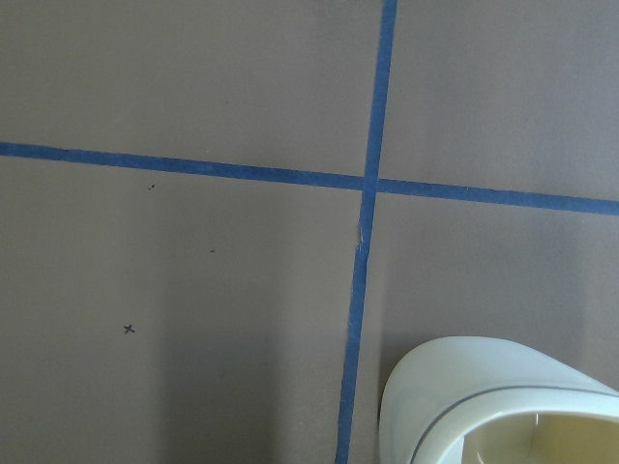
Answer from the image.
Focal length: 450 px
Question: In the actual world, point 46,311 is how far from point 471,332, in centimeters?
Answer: 31.7cm.

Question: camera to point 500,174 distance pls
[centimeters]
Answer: 32.4cm.

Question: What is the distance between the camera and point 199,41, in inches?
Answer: 12.9in.

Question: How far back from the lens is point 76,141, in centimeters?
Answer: 33.2cm.

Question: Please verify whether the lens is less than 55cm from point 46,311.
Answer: Yes.

